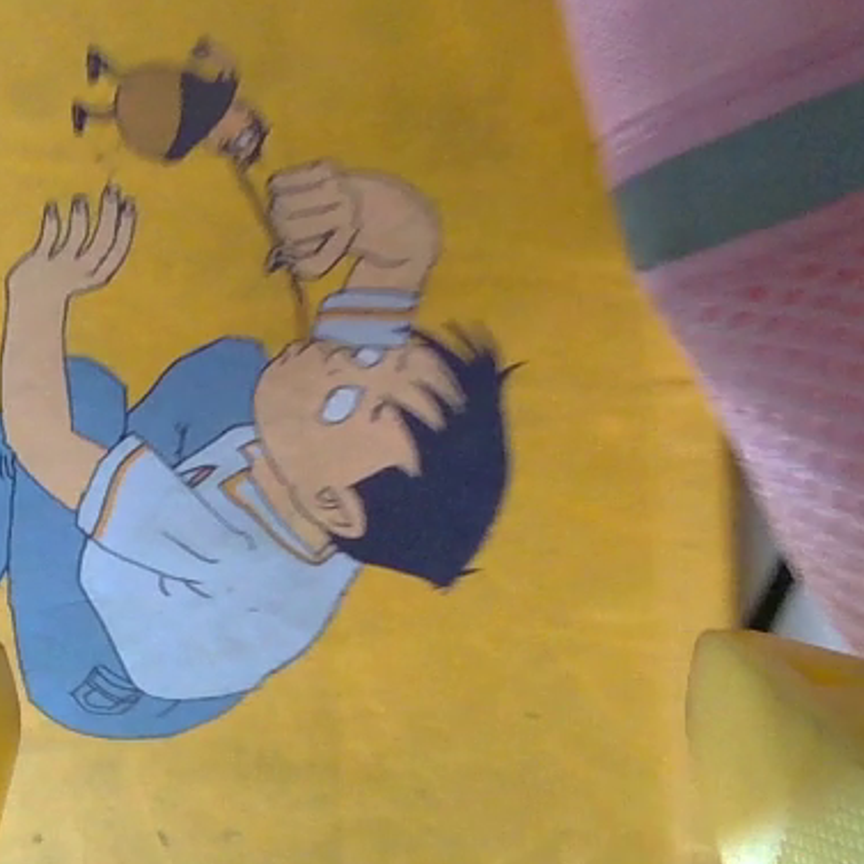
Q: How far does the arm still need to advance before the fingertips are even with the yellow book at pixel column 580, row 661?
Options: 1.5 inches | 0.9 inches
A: 0.9 inches
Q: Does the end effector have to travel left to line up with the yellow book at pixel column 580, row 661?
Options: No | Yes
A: No
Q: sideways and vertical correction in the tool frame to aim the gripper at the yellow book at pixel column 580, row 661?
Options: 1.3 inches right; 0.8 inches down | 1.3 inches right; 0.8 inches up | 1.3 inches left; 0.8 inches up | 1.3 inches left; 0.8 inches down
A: 1.3 inches right; 0.8 inches down
